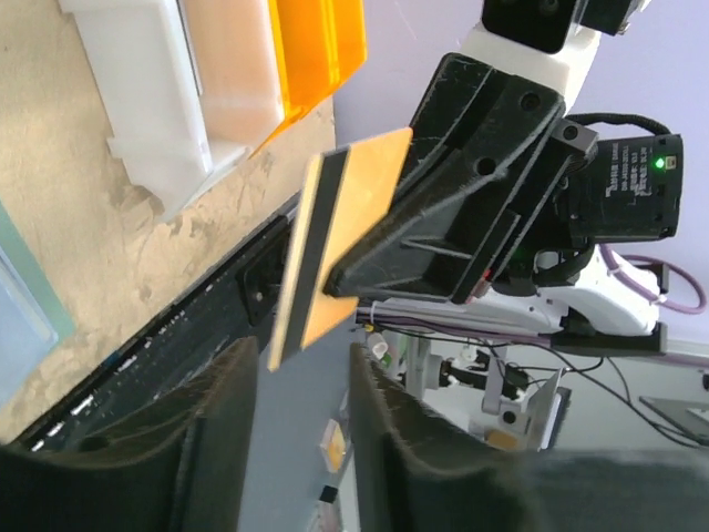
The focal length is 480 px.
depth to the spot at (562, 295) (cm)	41.1
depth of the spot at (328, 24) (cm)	46.1
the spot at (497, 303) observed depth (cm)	52.2
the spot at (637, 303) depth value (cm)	43.7
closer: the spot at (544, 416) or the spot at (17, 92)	spot at (17, 92)
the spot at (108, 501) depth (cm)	4.8
